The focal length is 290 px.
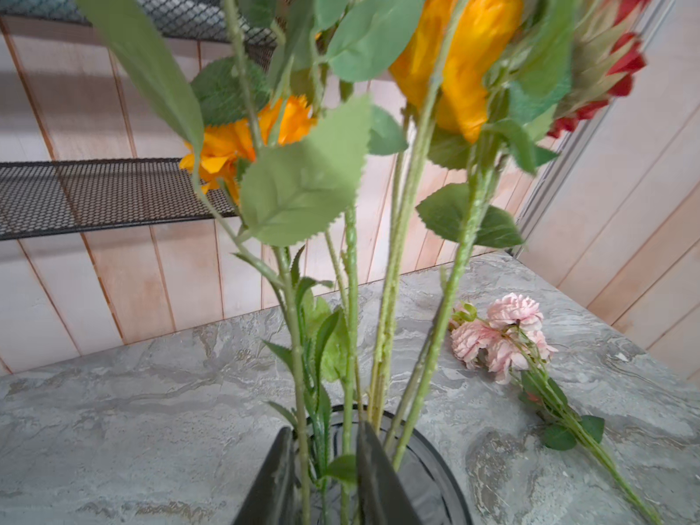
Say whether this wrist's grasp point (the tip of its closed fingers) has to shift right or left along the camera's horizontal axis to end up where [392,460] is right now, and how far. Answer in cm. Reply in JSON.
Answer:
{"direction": "right", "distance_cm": 2.6}

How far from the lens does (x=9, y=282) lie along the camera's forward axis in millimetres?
281

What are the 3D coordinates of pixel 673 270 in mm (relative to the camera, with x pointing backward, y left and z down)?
(-612, -610, 14)

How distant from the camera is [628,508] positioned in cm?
37.0

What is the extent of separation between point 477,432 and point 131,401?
17.37 inches

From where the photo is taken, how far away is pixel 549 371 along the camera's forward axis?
0.510 meters

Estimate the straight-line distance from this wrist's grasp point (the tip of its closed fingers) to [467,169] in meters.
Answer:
0.128

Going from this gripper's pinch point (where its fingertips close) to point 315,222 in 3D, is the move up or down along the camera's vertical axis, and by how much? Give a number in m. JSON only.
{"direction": "up", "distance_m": 0.064}

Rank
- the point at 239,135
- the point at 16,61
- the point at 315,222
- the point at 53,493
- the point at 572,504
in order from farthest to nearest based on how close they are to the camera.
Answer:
the point at 572,504
the point at 53,493
the point at 16,61
the point at 239,135
the point at 315,222

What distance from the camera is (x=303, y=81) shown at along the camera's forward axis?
0.125 m

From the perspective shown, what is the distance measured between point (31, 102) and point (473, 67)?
346 millimetres

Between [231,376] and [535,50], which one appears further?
[231,376]

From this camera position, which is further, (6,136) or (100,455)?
(100,455)

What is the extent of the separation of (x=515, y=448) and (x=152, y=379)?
1.566 ft

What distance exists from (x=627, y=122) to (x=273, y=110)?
0.785 metres

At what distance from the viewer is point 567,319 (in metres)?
0.625

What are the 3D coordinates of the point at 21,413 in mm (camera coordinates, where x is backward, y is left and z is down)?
(-298, 373, 160)

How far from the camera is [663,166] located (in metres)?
0.599

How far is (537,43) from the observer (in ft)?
0.394

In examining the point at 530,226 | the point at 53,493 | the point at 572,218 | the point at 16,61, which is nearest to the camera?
the point at 16,61

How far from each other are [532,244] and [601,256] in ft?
0.453

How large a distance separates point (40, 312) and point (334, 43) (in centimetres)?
42.5

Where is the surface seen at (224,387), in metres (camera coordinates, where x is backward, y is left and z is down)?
(-0.371, 0.166, 0.154)

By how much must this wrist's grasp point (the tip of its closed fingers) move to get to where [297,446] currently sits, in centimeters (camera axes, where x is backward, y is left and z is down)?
(-4.2, 1.7, 2.9)

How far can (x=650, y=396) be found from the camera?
51.2 centimetres

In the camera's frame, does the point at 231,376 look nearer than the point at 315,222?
No

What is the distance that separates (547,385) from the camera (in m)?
0.419
